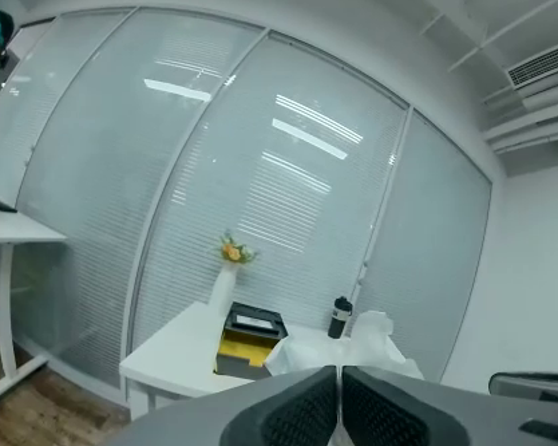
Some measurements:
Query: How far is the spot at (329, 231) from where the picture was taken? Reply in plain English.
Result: Roughly 39.9 inches from the viewpoint.
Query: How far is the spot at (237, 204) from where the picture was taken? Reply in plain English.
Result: Roughly 38.9 inches from the viewpoint.
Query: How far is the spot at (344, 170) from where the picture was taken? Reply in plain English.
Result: Roughly 42.2 inches from the viewpoint.
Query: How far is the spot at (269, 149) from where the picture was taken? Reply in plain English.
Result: Roughly 41.0 inches from the viewpoint.
